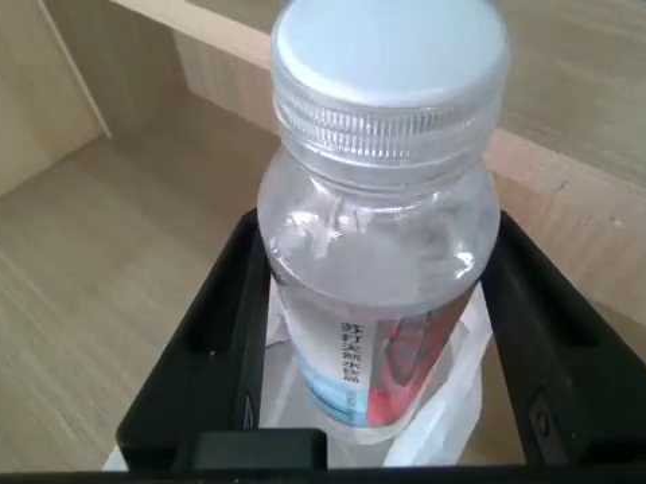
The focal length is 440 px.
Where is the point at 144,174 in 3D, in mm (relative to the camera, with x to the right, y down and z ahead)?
(-229, -88, 570)

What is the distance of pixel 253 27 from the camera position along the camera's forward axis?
10.54 inches

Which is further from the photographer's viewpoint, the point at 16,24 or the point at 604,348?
the point at 16,24

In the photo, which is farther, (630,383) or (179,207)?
(179,207)

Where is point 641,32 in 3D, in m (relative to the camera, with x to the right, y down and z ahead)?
(0.190, -0.125, 0.252)

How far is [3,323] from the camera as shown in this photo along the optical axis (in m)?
0.456

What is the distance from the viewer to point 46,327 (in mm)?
450

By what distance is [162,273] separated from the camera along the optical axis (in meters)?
0.479

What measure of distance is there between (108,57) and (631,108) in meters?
0.569

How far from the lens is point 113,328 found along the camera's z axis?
0.445 metres

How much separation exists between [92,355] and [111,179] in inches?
9.47

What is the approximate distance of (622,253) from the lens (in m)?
0.383

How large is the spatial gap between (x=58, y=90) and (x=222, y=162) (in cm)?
21.6

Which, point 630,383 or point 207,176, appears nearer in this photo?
point 630,383

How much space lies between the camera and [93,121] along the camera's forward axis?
0.602 metres

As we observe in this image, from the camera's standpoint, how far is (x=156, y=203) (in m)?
0.539

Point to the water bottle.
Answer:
(384, 256)

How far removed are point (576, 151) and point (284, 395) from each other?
30.5 cm
